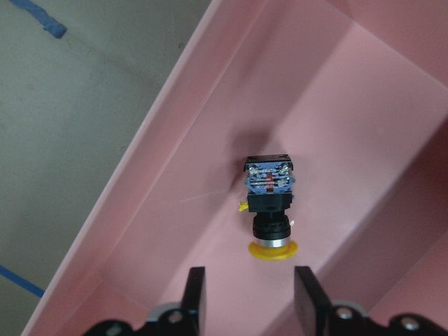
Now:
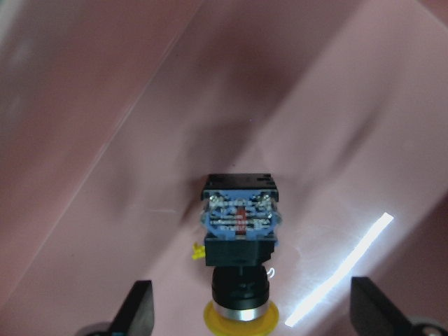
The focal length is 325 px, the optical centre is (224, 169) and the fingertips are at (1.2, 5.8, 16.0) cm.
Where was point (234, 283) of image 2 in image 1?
[267, 223]
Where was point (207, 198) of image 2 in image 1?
[247, 169]
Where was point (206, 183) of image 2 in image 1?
[246, 161]
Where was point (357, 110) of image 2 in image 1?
[343, 109]
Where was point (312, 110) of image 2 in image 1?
[313, 111]
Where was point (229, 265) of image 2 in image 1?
[263, 211]
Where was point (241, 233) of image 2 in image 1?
[270, 190]
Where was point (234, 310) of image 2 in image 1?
[268, 240]
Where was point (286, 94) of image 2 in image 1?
[295, 102]
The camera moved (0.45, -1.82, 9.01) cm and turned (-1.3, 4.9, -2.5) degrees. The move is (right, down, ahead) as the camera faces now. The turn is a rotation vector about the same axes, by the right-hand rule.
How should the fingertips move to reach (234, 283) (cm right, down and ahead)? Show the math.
In image 1: (267, 223)
Lens distortion: small
With the camera's turn undone = (267, 223) rotated by (1.3, -4.9, 2.5) degrees = (237, 216)
Disparity in y = 216 − 283 = -67 px
Pixels from centre = 216 − 169 = 47 px
Depth = (focal length × move down − pixels from centre × move ahead) / disparity = (325 × (-1.82) − 47 × 9.01) / (-67) = (-591.5 − 423.47) / (-67) = -1014.97 / (-67) = 15.1 cm
Right of the camera = (x − centre x) × depth / focal length = (234 − 224) × 15.1 / 325 = 0.5 cm
Down from the camera = (y − centre y) × depth / focal length = (283 − 169) × 15.1 / 325 = 5.3 cm
From the fingertips = (right, down, depth) − fingertips = (0.5, 5.3, 15.1) − (1.2, 5.8, 16.0) = (-0.7, -0.5, -0.9) cm
Would closing now pinch that exact spot? yes
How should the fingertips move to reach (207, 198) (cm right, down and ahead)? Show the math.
In image 1: (247, 169)
Lens distortion: small
With the camera's turn undone = (247, 169) rotated by (1.3, -4.9, 2.5) degrees = (219, 162)
Disparity in y = 162 − 198 = -36 px
Pixels from centre = 162 − 169 = -7 px
Depth = (focal length × move down − pixels from centre × move ahead) / disparity = (325 × (-1.82) − (-7) × 9.01) / (-36) = (-591.5 − (-63.07)) / (-36) = -528.43 / (-36) = 14.7 cm
Right of the camera = (x − centre x) × depth / focal length = (207 − 224) × 14.7 / 325 = -0.8 cm
Down from the camera = (y − centre y) × depth / focal length = (198 − 169) × 14.7 / 325 = 1.3 cm
From the fingertips = (right, down, depth) − fingertips = (-0.8, 1.3, 14.7) − (1.2, 5.8, 16.0) = (-2.0, -4.5, -1.3) cm
Would closing now pinch that exact spot? no
